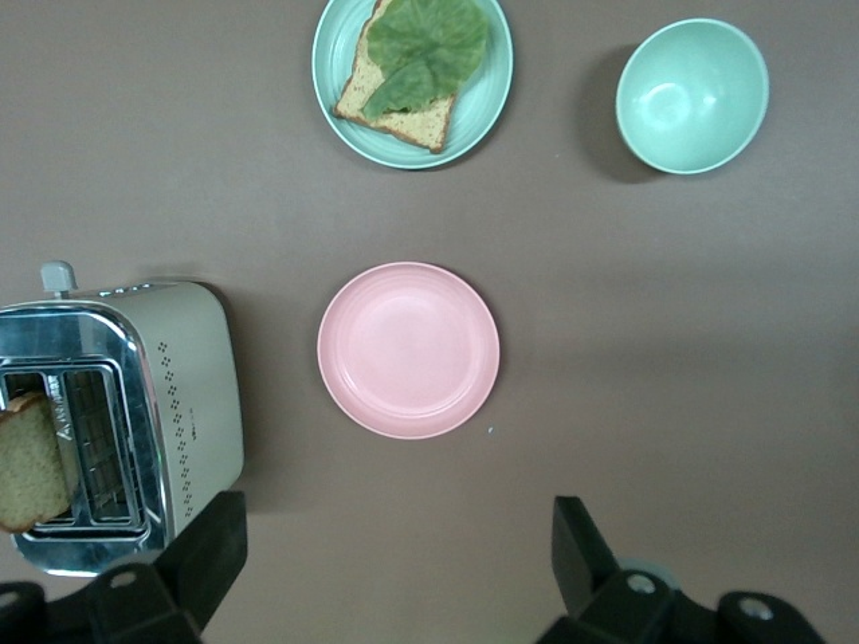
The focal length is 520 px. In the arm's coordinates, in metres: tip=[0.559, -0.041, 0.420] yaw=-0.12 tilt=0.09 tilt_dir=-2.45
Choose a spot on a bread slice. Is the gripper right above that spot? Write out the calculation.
Bread slice: at (30, 463)
Going straight down, the gripper lands at: (447, 326)
Offset right in the picture ~ -0.343 m
Offset up in the picture ~ -0.083 m
Picture right, in the arm's axes = (cos(yaw), sin(yaw)) = (cos(-0.12), sin(-0.12)) = (0.993, -0.120)
Picture up, in the arm's axes = (-sin(yaw), cos(yaw)) = (0.120, 0.993)
Move = offset right * picture right + offset up * picture up = -0.343 * (0.993, -0.120) + (-0.083) * (0.120, 0.993) = (-0.351, -0.041) m
Goal = tip + move = (0.559, -0.041) + (-0.351, -0.041) = (0.208, -0.082) m
Distance to move = sqrt((-0.351)**2 + (-0.041)**2) = 0.353 m
Lined up (within 0.02 m)? 0.353 >= 0.02, so no
